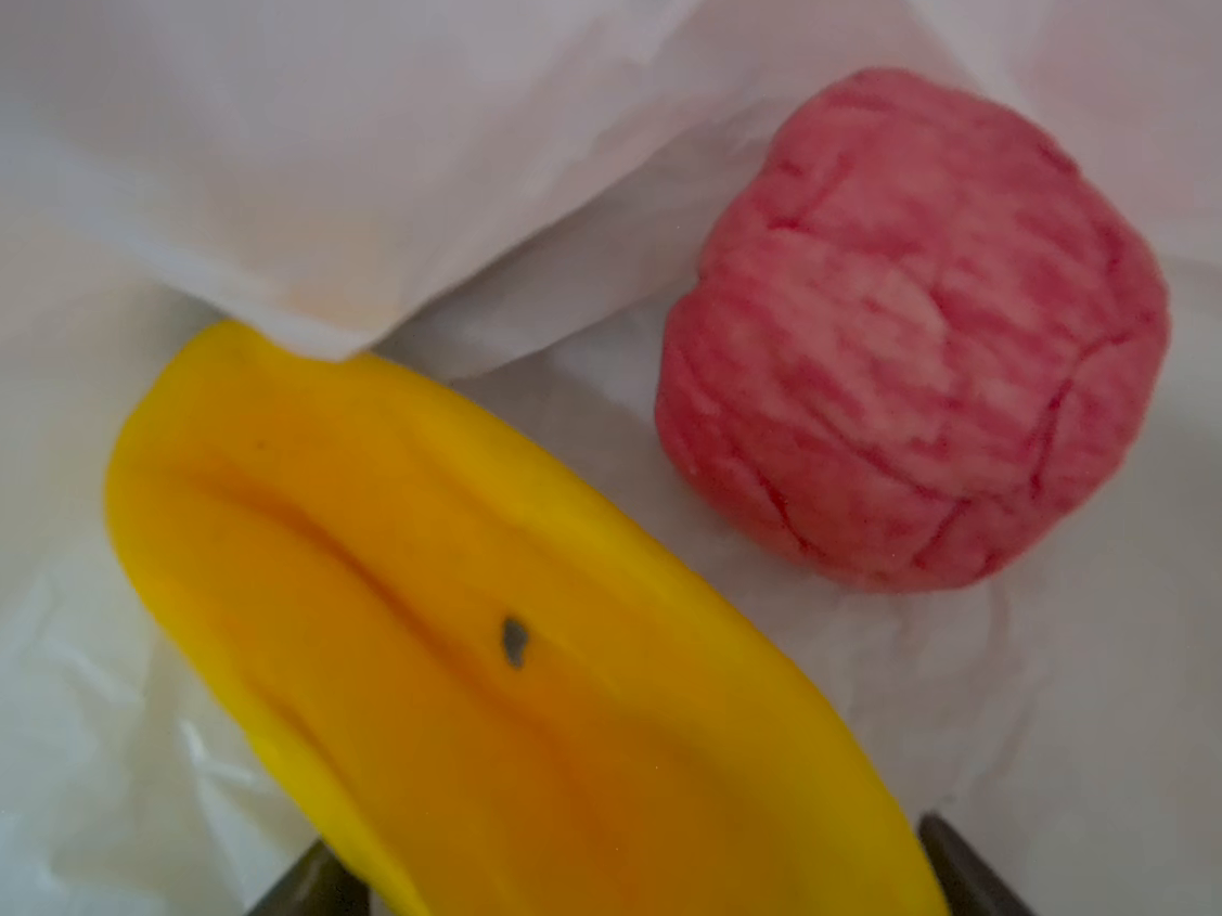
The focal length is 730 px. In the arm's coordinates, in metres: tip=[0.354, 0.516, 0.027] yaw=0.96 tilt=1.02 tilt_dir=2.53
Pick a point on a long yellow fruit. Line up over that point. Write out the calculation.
Long yellow fruit: pixel (516, 657)
Where the gripper would land: (641, 852)
Offset right in the picture ≈ -0.014 m
Offset up in the picture ≈ 0.017 m
Picture right, in the arm's axes = (cos(yaw), sin(yaw)) = (cos(0.96), sin(0.96)) = (0.574, 0.819)
Picture up, in the arm's axes = (-sin(yaw), cos(yaw)) = (-0.819, 0.574)
Move = offset right × picture right + offset up × picture up = -0.014 × (0.574, 0.819) + 0.017 × (-0.819, 0.574) = (-0.022, -0.002) m
New position = tip + move = (0.354, 0.516) + (-0.022, -0.002) = (0.332, 0.514) m
Length of the move = √((-0.022)² + (-0.002)²) = 0.022 m
Lined up to begin with (within 0.02 m)? 0.022 ≥ 0.02, so no
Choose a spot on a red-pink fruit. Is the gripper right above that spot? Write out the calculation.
Red-pink fruit: pixel (912, 327)
Where the gripper would land: (641, 852)
Offset right in the picture ≈ 0.034 m
Offset up in the picture ≈ 0.051 m
Picture right, in the arm's axes = (cos(yaw), sin(yaw)) = (cos(0.96), sin(0.96)) = (0.574, 0.819)
Picture up, in the arm's axes = (-sin(yaw), cos(yaw)) = (-0.819, 0.574)
Move = offset right × picture right + offset up × picture up = 0.034 × (0.574, 0.819) + 0.051 × (-0.819, 0.574) = (-0.022, 0.057) m
New position = tip + move = (0.354, 0.516) + (-0.022, 0.057) = (0.332, 0.573) m
Length of the move = √((-0.022)² + 0.057²) = 0.061 m
Lined up (within 0.02 m)? 0.061 ≥ 0.02, so no
